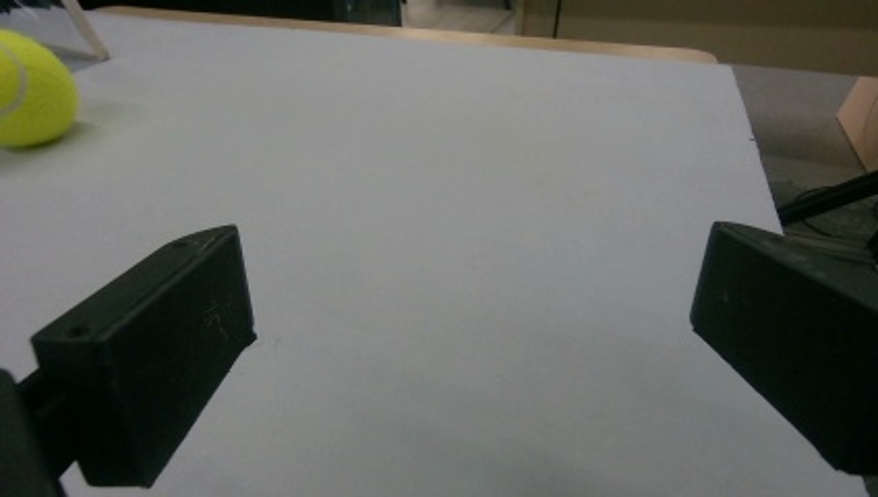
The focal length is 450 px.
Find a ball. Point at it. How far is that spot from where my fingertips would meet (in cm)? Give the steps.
Where the fingertips would meet: pixel (473, 274), depth ~ 11.2 cm
Ball: pixel (30, 88), depth ~ 25.6 cm
Forward = object depth - fingertip depth = 25.6 - 11.2 = 14.4 cm
Right of the fingertips ~ -24.2 cm
Down from the fingertips ~ -9.8 cm
Total distance = sqrt(forward**2 + right**2 + down**2) = sqrt(14.4**2 + (-24.2)**2 + (-9.8)**2) = 29.8 cm
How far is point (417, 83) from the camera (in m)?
0.336
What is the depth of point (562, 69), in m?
0.343
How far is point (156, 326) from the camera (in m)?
0.061
